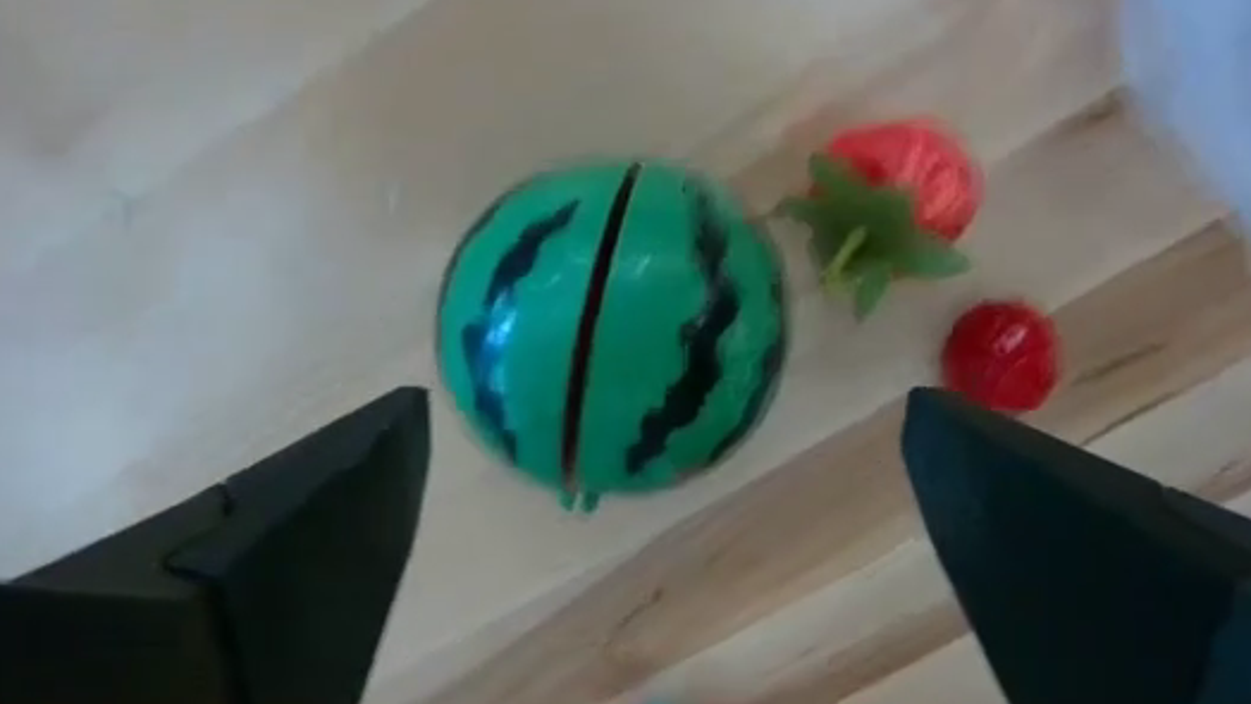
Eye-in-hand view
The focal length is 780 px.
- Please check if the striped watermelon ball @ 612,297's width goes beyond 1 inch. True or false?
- True
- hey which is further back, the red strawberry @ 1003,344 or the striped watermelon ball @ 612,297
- The red strawberry
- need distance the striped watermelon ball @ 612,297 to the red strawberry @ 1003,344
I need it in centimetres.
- 10.4 centimetres
